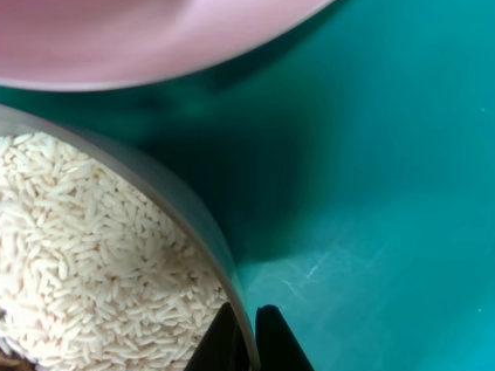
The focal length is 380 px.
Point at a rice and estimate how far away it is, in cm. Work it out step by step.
Position in the image: (82, 274)
Edge pixels: (14, 351), (103, 167)
Apparent span = sqrt((103 - 14)**2 + (351 - 167)**2) = 204 px
True span ~ 5.5 cm
Distance = focal length * true span / apparent span = 380 * 5.5 / 204 = 10.2 cm
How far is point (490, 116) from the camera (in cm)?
10.3
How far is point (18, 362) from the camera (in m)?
0.100
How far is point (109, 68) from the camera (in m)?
0.089
